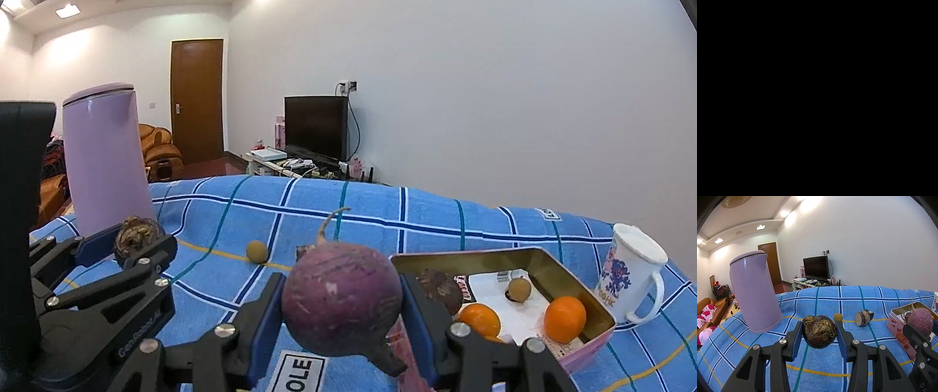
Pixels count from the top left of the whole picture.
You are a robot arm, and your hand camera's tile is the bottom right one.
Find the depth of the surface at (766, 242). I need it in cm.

313.6

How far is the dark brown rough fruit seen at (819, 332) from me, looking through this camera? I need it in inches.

3.7

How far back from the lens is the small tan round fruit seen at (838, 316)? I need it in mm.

250

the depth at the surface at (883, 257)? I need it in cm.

91.3

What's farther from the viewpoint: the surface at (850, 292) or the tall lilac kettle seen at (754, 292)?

surface at (850, 292)

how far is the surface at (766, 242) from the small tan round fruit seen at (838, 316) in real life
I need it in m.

4.647

